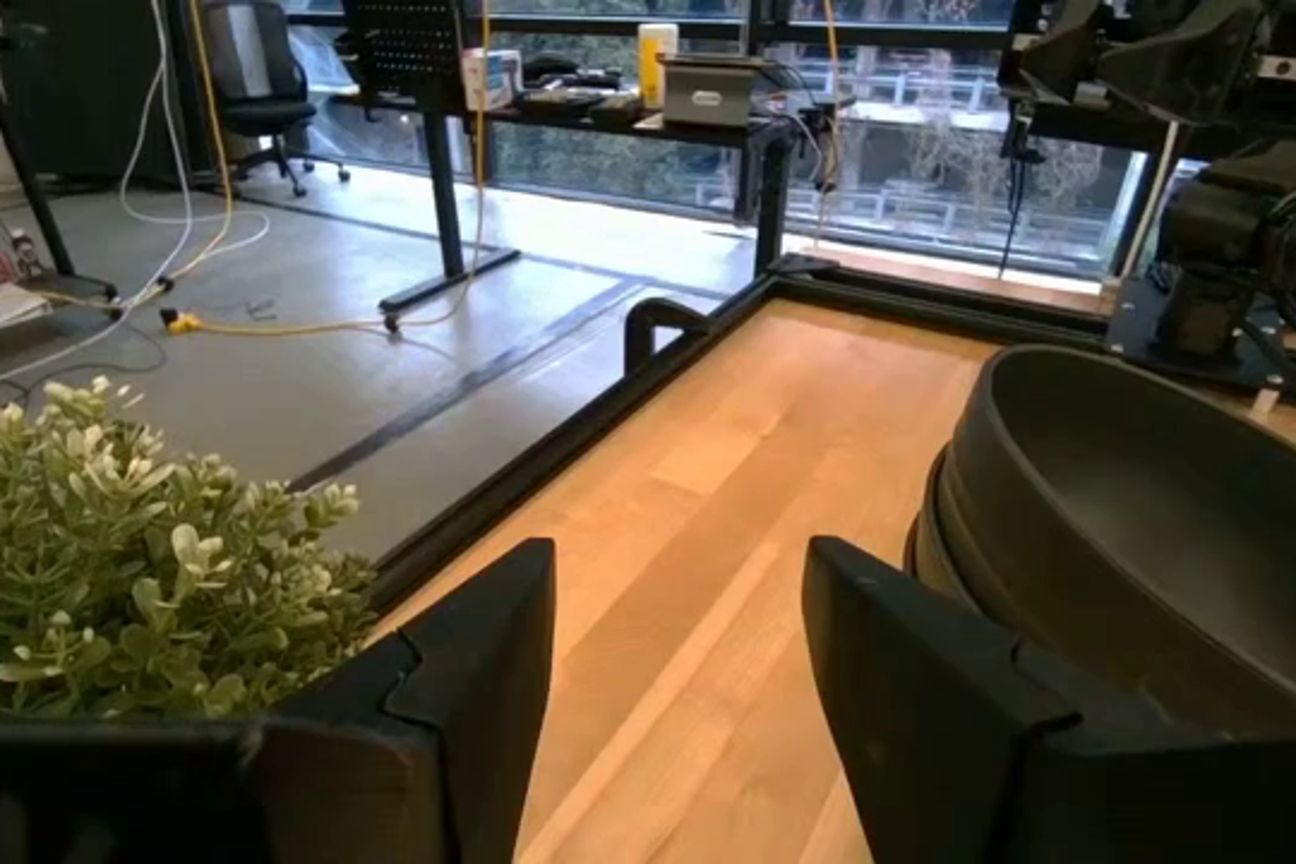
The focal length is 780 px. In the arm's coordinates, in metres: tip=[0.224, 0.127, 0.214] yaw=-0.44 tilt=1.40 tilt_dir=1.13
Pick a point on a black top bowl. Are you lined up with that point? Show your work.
Black top bowl: at (1184, 541)
Spot straight below the gripper: below the picture
Offset right in the picture ≈ 0.186 m
Offset up in the picture ≈ 0.128 m
Picture right, in the arm's axes = (cos(yaw), sin(yaw)) = (cos(-0.44), sin(-0.44)) = (0.905, -0.426)
Picture up, in the arm's axes = (-sin(yaw), cos(yaw)) = (0.426, 0.905)
Move = offset right × picture right + offset up × picture up = 0.186 × (0.905, -0.426) + 0.128 × (0.426, 0.905) = (0.223, 0.037) m
Target = tip + move = (0.224, 0.127) + (0.223, 0.037) = (0.447, 0.164) m
Distance to move = √(0.223² + 0.037²) = 0.226 m
Lined up (within 0.02 m)? 0.226 ≥ 0.02, so no
